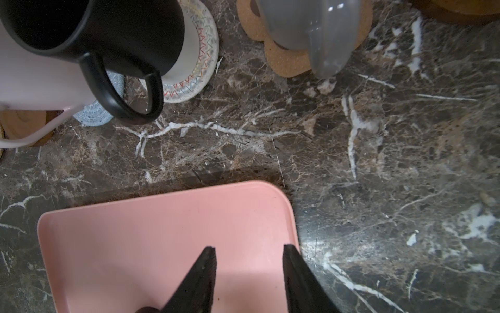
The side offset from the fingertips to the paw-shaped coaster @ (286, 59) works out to 0.036 meters right.
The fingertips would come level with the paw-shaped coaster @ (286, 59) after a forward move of 0.119 meters.
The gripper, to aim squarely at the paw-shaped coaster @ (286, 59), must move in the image up.
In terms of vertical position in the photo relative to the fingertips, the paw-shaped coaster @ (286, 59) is further up.
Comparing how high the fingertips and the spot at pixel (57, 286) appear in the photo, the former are higher.
